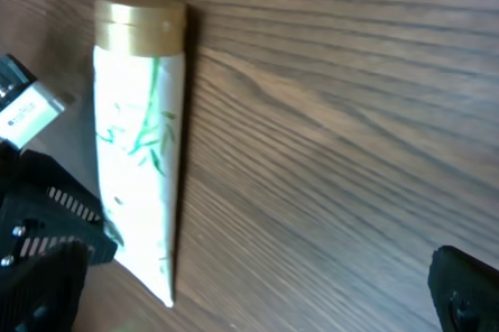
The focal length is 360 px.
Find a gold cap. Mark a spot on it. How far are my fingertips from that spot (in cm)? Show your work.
Where the fingertips would meet: pixel (257, 263), depth ≈ 9.5 cm
Gold cap: pixel (140, 20), depth ≈ 18.1 cm
Ahead = object depth - fingertip depth = 18.1 - 9.5 = 8.6 cm
Right of the fingertips ≈ -5.8 cm
Down from the fingertips ≈ -8.9 cm
Distance = √(ahead² + right² + down²) = √(8.6² + (-5.8)² + (-8.9)²) = 13.7 cm
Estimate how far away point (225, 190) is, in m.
0.215
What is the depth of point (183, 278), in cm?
25.6
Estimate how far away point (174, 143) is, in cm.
21.8
